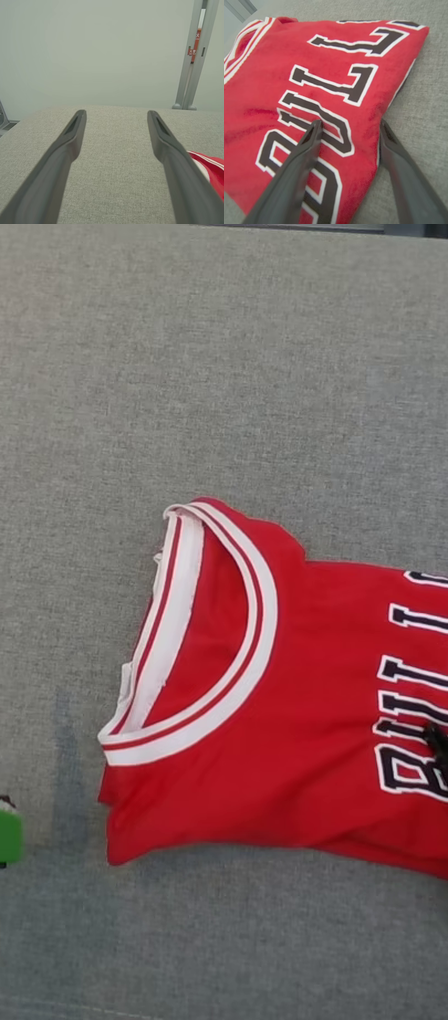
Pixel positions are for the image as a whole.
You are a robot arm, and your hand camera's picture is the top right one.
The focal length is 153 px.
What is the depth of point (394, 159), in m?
0.074
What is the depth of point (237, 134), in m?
0.113
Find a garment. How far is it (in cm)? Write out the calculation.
Pixel: (268, 93)
Edges: (241, 209), (311, 22)
Apparent size = √((311 - 241)² + (209 - 22)²) = 200 px
True size ≈ 15.1 cm
Depth = focal length · true size / apparent size = 153 · 15.1 / 200 = 11.6 cm
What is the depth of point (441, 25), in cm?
11.1
